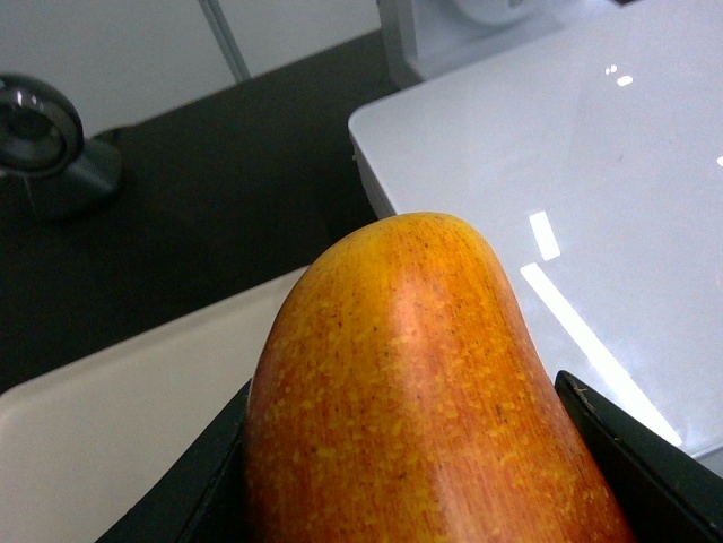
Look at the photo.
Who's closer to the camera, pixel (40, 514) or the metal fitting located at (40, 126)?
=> pixel (40, 514)
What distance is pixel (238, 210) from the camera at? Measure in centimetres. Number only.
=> 43.6
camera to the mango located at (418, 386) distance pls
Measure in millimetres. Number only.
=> 67
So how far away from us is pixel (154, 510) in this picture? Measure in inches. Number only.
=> 2.5
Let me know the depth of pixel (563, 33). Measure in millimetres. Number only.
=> 346
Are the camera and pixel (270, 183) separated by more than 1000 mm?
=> No
